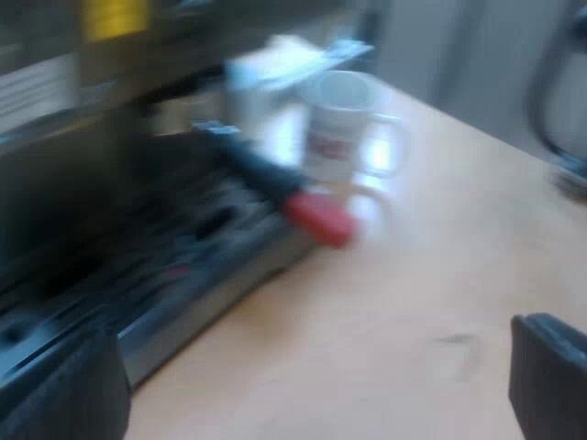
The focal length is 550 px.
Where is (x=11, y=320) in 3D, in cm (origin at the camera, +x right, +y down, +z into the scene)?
(-19.9, 6.0, 38.7)

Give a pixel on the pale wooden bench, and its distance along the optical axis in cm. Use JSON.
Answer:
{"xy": [413, 312], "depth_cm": 49.8}

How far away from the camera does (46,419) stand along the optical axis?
0.09 metres

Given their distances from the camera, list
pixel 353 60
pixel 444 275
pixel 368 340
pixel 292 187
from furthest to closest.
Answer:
pixel 353 60
pixel 444 275
pixel 368 340
pixel 292 187

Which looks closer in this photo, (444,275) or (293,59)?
(444,275)

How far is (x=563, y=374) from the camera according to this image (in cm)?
9.8

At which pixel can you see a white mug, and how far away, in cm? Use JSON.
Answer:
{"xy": [353, 128], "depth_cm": 56.5}

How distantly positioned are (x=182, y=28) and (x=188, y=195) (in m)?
0.16

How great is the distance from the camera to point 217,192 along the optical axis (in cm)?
50.6

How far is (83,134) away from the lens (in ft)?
1.38

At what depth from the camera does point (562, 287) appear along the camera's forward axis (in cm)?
53.7

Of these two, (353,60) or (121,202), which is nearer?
(121,202)

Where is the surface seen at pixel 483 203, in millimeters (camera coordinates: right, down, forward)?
(203, -33, 619)

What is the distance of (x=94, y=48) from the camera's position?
13.30 inches

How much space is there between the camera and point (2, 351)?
1.211 ft

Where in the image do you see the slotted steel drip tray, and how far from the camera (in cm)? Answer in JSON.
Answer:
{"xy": [193, 275], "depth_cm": 43.3}

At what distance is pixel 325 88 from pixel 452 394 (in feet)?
1.11

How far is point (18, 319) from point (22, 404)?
341mm

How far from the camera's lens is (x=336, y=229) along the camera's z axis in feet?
1.16

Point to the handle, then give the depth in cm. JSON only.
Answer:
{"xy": [275, 183], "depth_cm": 37.2}

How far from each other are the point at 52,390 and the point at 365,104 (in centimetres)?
56.2
